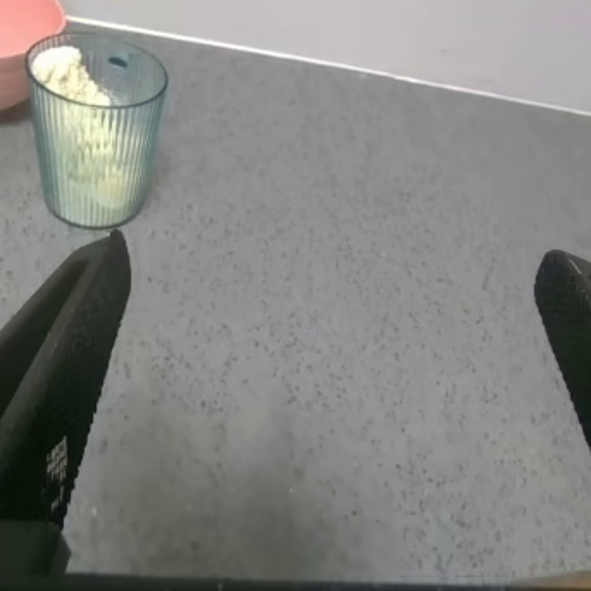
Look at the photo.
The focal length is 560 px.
Query: What's the depth to the ribbed cup (inches)?
Result: 13.2in.
Query: The ribbed cup: how long (inches)?
Result: 5.1in.
Query: Measure the width of the ribbed cup from the image. Use inches.
Result: 2.9in.
